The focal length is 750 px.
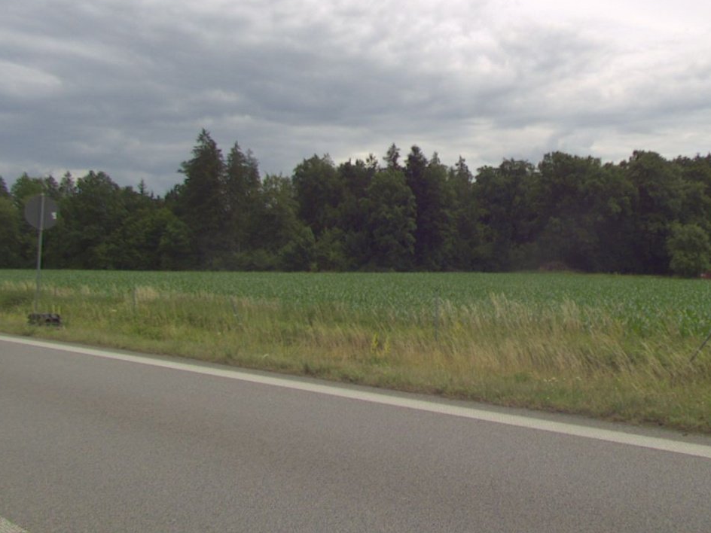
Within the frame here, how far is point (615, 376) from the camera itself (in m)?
12.0

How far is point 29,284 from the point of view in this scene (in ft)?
38.5

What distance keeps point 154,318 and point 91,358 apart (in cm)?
1164

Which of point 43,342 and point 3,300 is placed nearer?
point 3,300

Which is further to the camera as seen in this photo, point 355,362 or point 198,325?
point 198,325

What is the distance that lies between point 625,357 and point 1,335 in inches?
388

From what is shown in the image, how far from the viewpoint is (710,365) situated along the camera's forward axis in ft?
37.8

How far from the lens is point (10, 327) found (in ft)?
39.2

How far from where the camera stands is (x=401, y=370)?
13.3m

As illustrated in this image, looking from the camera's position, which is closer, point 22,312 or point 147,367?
point 147,367

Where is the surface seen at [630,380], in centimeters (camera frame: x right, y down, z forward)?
(410, 164, 1078)

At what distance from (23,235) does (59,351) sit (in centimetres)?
217

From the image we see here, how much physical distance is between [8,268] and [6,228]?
781mm

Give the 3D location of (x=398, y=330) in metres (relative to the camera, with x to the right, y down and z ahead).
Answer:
(1.19, 1.63, 19.78)

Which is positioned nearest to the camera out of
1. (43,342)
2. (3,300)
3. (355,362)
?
(3,300)

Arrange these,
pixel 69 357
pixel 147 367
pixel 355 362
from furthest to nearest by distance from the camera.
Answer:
1. pixel 355 362
2. pixel 69 357
3. pixel 147 367

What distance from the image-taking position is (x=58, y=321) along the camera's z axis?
57.4ft

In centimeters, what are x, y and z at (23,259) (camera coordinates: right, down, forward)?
(-476, -12, 1162)

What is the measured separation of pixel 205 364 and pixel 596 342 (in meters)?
8.54

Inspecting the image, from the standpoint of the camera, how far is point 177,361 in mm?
11300

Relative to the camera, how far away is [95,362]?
11.6 metres

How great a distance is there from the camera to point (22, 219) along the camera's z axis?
12.1 metres

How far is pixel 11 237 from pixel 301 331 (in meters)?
8.19
